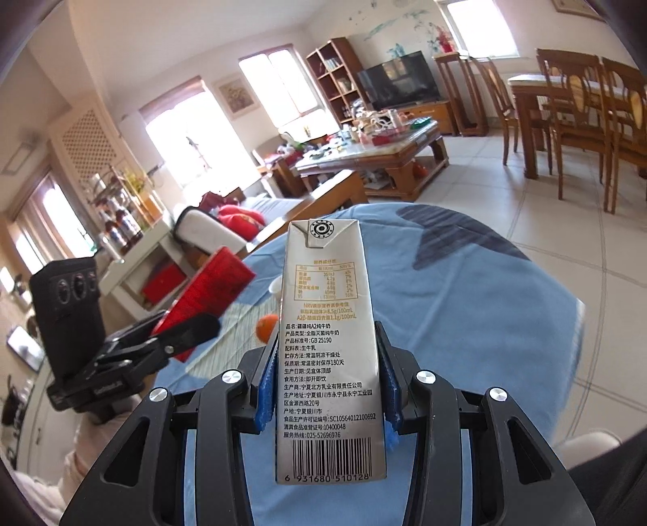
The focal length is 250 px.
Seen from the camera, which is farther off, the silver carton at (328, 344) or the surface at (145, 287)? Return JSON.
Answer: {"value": "surface at (145, 287)"}
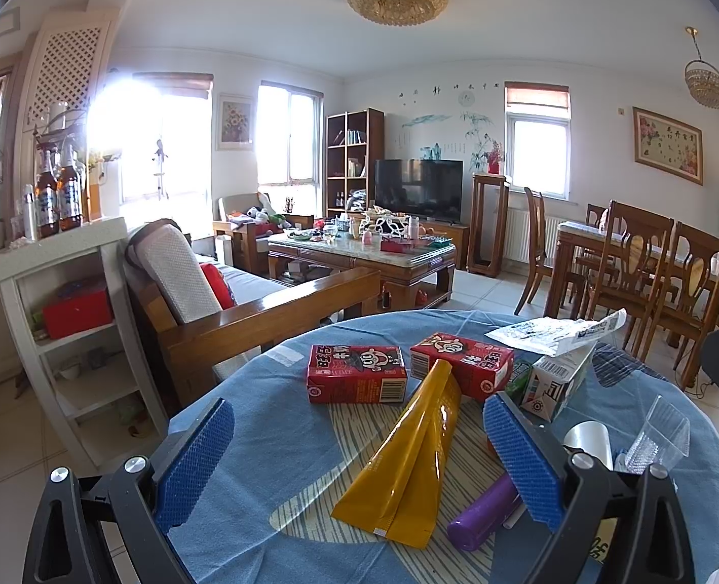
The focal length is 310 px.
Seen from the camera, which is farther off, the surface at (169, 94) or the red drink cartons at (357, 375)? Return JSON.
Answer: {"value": "surface at (169, 94)"}
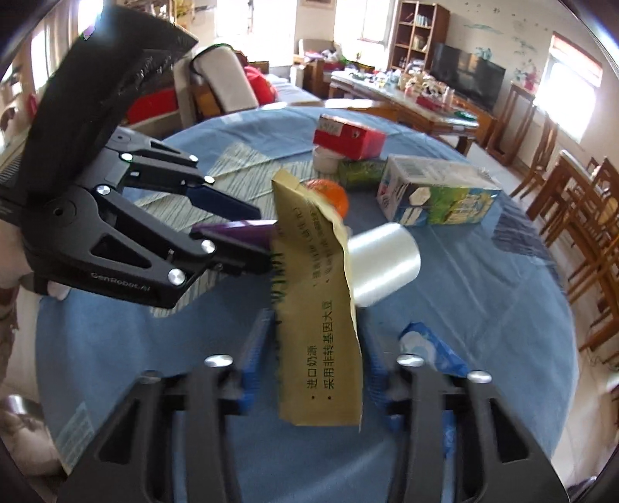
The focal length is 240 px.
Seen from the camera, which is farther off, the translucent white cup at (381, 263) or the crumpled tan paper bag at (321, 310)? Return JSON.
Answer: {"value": "translucent white cup"}
